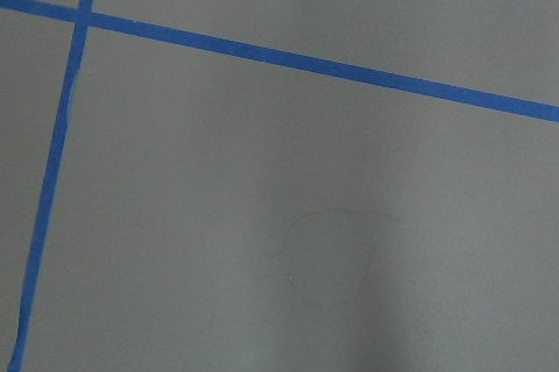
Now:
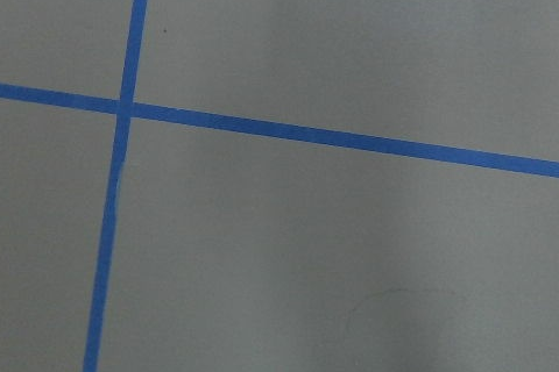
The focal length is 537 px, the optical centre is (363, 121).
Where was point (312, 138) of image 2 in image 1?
[264, 58]
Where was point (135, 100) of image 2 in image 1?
[94, 10]
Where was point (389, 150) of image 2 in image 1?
[338, 74]
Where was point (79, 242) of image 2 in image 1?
[30, 146]
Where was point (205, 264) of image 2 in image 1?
[152, 174]
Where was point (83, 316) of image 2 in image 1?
[30, 218]
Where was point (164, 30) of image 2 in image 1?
out of view
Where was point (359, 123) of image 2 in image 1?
[311, 46]
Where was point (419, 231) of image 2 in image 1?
[362, 155]
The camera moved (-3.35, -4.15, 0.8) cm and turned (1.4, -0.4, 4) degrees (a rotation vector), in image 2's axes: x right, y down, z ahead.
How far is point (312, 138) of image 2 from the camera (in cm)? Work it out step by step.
Same point in image 1: (264, 58)
Lens distortion: small
With the camera's turn undone = (264, 58) rotated by (-1.4, 0.4, -4) degrees = (264, 78)
Parallax in y = 78 - 138 = -60 px
Pixels from centre = 78 - 121 = -43 px
Depth = (focal length * move down - pixels from centre * move ahead) / parallax = (537 * (-4.15) - (-43) * 0.8) / (-60) = (-2228.55 - (-34.4)) / (-60) = -2194.15 / (-60) = 36.6 cm
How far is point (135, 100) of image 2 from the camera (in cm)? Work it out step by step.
Same point in image 1: (94, 10)
Lens distortion: small
With the camera's turn undone = (94, 10) rotated by (-1.4, 0.4, -4) degrees = (93, 43)
Parallax in y = 43 - 100 = -57 px
Pixels from centre = 43 - 121 = -78 px
Depth = (focal length * move down - pixels from centre * move ahead) / parallax = (537 * (-4.15) - (-78) * 0.8) / (-57) = (-2228.55 - (-62.4)) / (-57) = -2166.15 / (-57) = 38.0 cm
